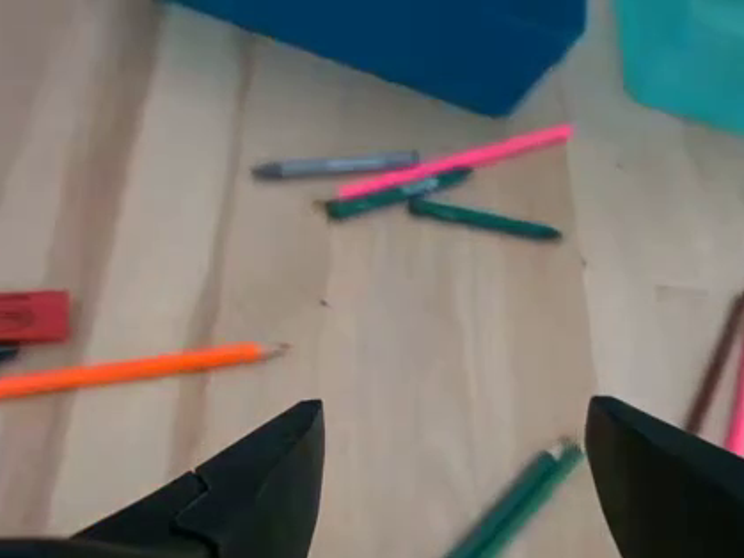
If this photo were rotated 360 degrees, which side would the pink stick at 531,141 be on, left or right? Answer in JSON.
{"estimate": "right"}
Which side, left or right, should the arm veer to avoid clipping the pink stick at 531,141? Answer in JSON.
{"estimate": "left"}
